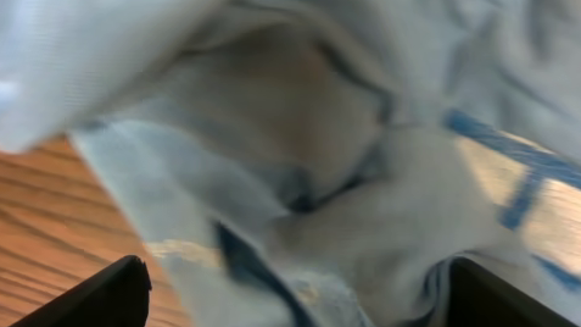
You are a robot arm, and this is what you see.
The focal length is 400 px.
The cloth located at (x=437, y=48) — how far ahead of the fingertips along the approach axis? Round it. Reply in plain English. Projected onto the approach axis, the distance from the fingertips to the cloth comes to 7cm.
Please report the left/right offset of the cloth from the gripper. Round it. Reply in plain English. Lining my fingers up with the cloth takes a sideways move of 5cm to the right.
